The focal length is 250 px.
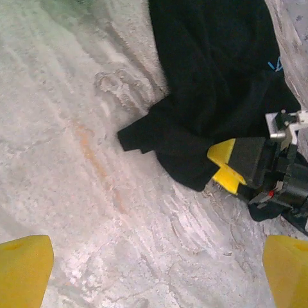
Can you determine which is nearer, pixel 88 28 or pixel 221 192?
pixel 88 28

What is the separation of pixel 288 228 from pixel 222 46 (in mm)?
419

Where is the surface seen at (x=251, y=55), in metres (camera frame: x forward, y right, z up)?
(0.411, 0.161, 0.162)

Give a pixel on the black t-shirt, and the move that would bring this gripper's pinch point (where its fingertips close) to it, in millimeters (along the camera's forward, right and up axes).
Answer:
(215, 84), offset (266, 86, 135)

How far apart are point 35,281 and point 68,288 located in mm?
209

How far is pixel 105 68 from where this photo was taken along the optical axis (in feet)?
0.92

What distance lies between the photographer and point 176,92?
12.84 inches

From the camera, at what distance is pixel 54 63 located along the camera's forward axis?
249 millimetres

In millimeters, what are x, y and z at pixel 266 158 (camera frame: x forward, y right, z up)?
(311, 140, -6)

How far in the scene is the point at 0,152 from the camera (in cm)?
22.1

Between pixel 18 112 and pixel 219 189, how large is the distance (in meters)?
0.30

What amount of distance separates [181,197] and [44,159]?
0.628 ft

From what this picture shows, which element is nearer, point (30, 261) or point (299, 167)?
point (30, 261)

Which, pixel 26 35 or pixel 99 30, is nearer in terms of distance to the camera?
pixel 26 35

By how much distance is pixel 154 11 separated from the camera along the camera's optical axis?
0.32 metres

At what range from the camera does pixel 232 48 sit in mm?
386

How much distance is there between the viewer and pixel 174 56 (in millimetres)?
320

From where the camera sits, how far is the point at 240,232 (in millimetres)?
443
